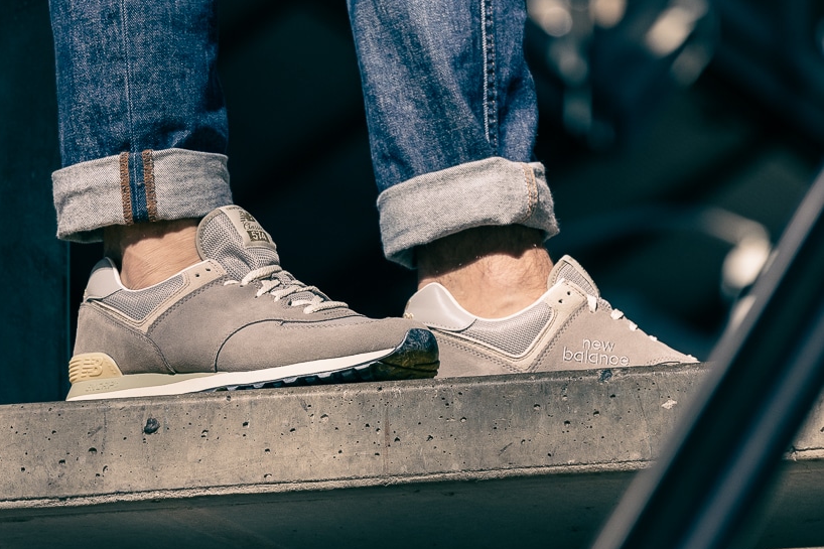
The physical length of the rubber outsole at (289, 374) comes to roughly 0.9 ft.
